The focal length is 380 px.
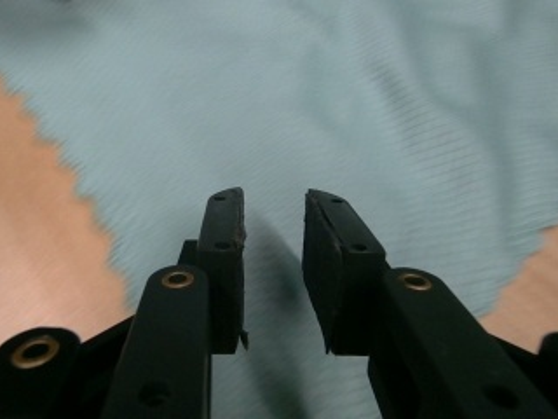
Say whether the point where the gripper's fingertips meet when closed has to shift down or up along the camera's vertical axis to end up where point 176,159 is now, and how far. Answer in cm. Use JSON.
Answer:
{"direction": "up", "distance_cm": 2.3}

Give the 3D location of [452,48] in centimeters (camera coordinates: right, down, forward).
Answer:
(7.4, -7.0, 17.0)

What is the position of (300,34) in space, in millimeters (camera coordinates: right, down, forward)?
(9, -75, 162)

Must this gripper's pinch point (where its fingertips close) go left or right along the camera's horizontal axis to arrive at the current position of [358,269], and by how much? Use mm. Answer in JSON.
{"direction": "right", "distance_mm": 17}

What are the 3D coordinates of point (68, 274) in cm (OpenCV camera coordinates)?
(-6.1, 1.9, 10.4)

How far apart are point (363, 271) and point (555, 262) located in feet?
0.293

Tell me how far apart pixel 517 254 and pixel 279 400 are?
3.45 inches

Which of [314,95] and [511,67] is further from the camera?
[511,67]

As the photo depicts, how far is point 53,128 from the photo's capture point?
0.411 feet

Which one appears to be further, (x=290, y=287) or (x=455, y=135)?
(x=455, y=135)

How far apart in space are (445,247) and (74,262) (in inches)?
4.48

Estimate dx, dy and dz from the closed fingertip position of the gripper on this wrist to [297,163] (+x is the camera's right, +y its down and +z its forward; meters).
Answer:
(0.008, -0.022, 0.019)

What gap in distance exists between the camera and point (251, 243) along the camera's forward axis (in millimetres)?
116

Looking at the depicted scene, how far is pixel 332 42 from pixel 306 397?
135 mm

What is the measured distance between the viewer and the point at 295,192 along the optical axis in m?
0.126

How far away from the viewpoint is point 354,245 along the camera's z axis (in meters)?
0.075

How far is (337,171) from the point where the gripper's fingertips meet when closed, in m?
0.035

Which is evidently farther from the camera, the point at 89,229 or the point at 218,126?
the point at 218,126

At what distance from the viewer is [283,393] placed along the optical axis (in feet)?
0.322

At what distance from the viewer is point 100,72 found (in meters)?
0.139

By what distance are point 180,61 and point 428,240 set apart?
0.112m

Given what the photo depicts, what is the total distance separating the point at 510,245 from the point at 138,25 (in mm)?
162

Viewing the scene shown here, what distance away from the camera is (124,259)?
108 mm

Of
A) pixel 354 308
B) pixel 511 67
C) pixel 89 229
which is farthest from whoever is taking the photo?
pixel 511 67

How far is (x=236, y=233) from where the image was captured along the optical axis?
7.9 cm

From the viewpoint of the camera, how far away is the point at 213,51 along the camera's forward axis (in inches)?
5.97

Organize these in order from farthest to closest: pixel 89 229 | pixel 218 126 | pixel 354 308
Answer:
pixel 218 126, pixel 89 229, pixel 354 308
